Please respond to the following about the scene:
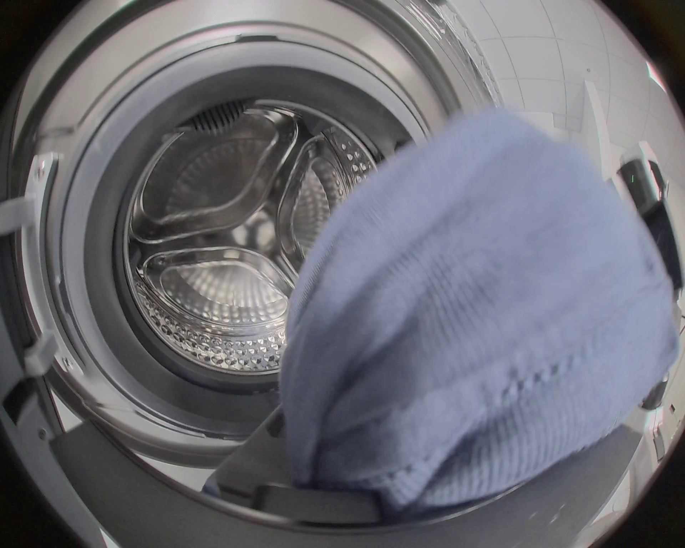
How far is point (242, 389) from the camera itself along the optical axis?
169mm

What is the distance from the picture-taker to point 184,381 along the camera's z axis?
0.12 meters

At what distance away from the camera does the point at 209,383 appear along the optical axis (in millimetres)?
143

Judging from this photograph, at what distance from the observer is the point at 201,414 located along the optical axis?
0.329 ft

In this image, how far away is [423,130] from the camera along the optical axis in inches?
4.81

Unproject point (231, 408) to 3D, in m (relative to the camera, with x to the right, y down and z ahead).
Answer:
(-0.104, 0.127, 0.134)

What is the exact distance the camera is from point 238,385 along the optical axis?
168mm

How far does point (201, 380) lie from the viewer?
0.448 feet

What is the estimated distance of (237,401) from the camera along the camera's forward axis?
14.9cm

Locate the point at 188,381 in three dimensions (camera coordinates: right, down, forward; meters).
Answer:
(-0.139, 0.098, 0.122)

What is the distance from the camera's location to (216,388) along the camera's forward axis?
5.69 inches
